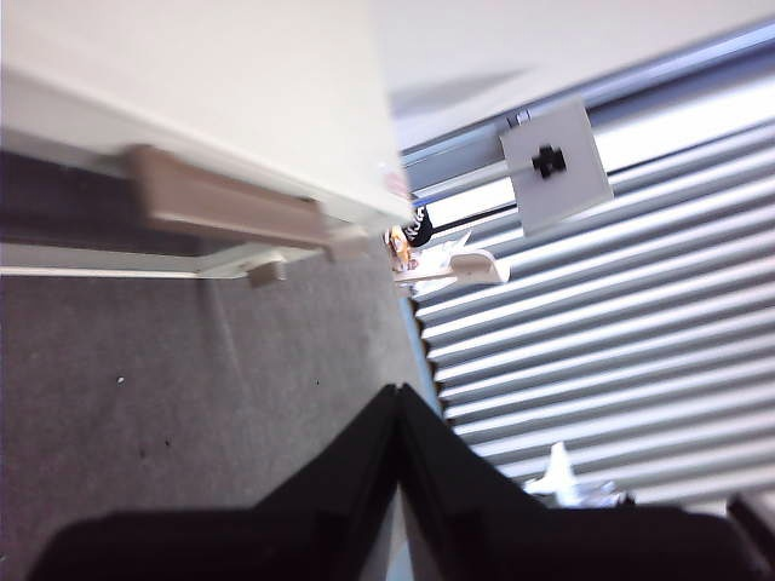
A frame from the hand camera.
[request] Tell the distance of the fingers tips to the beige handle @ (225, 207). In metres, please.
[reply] around 0.137 metres
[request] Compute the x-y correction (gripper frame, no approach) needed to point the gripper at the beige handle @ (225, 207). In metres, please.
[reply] left by 0.070 metres and up by 0.025 metres
